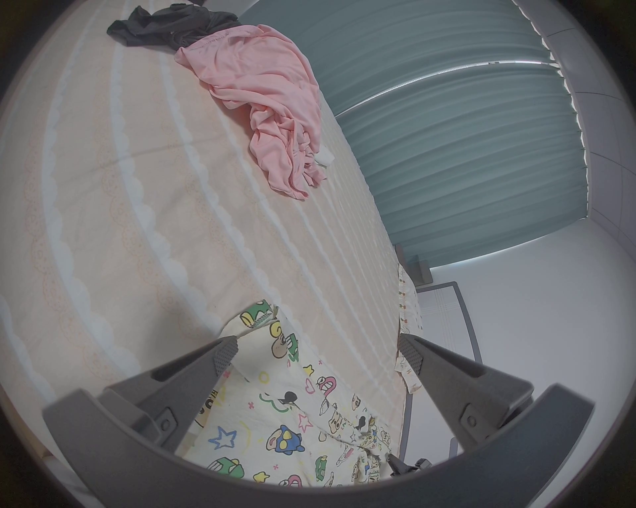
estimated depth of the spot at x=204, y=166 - 165 millimeters
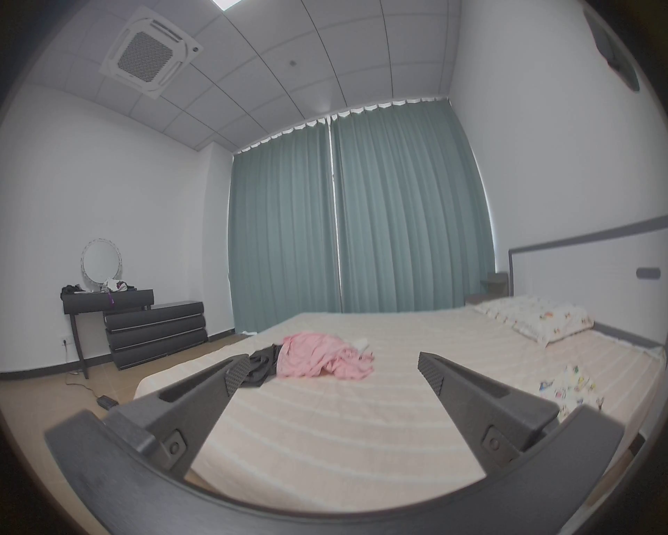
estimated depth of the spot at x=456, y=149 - 1544 millimeters
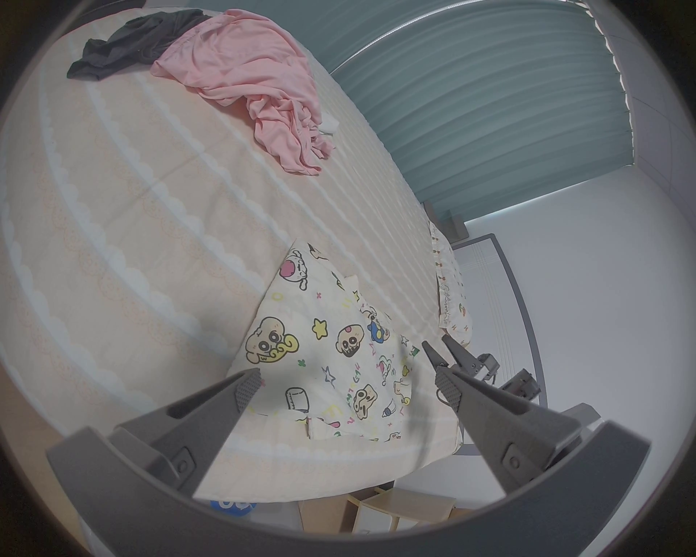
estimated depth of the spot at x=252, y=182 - 221 millimeters
